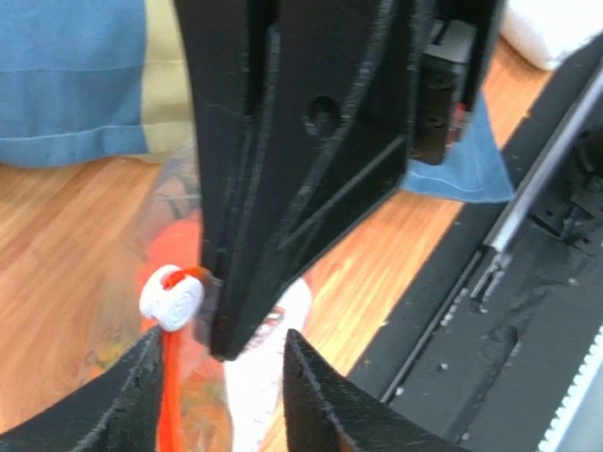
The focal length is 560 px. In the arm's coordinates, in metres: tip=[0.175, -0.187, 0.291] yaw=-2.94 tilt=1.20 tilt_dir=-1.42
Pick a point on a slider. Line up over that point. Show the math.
Slider: pixel (171, 299)
Going straight down, the gripper lands at: (218, 350)
Gap right in the image: about -0.014 m
Gap up in the image: about 0.010 m
Image right, in the arm's axes = (cos(yaw), sin(yaw)) = (cos(-2.94), sin(-2.94)) = (-0.980, -0.200)
Image up, in the arm's axes = (-sin(yaw), cos(yaw)) = (0.200, -0.980)
Move = gap right * image right + gap up * image up = -0.014 * (-0.980, -0.200) + 0.010 * (0.200, -0.980) = (0.016, -0.007) m
New position = tip + move = (0.175, -0.187) + (0.016, -0.007) = (0.191, -0.194) m
Distance to move = sqrt(0.016^2 + (-0.007)^2) = 0.017 m
Lined up before moving (within 0.02 m)? 0.017 < 0.02, so yes
